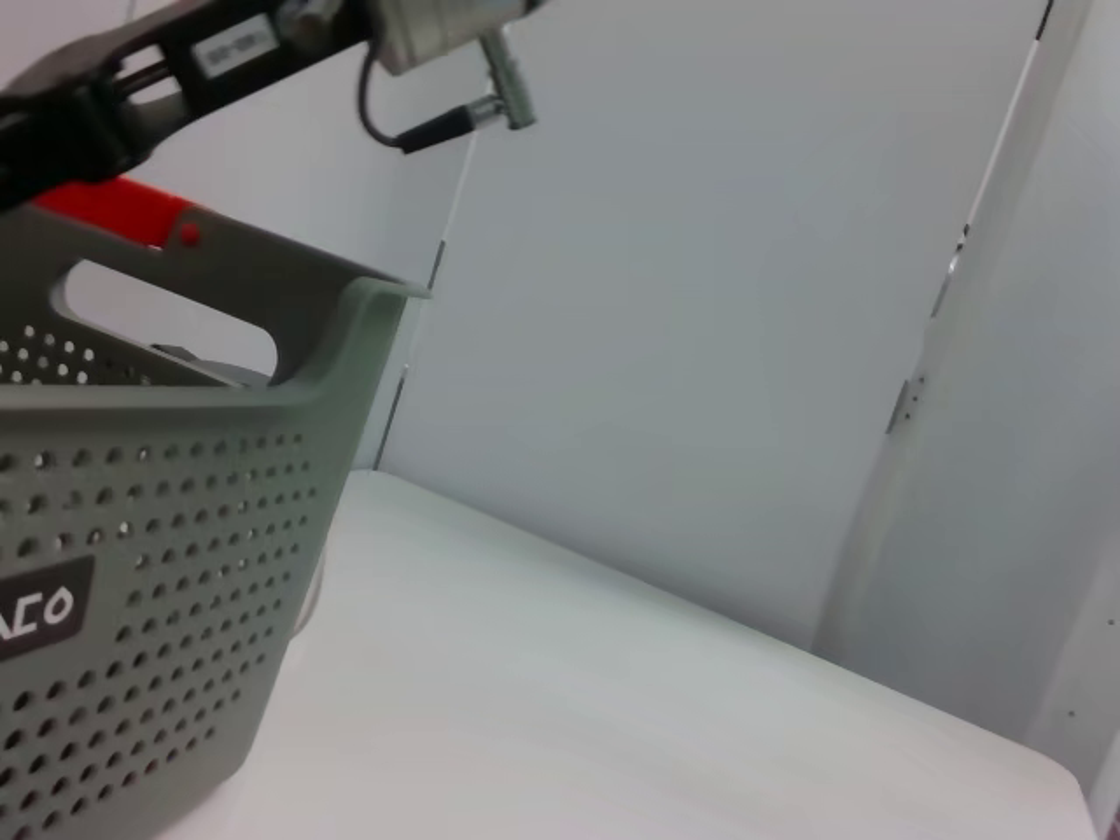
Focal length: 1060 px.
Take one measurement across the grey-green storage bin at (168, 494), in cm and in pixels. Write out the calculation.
Real size ≈ 22.5 cm
Edges: (206, 210), (206, 795)
Apparent size = 795 - 210 = 585 px
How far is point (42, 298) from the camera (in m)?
0.46
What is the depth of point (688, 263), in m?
0.86
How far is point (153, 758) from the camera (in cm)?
31.8
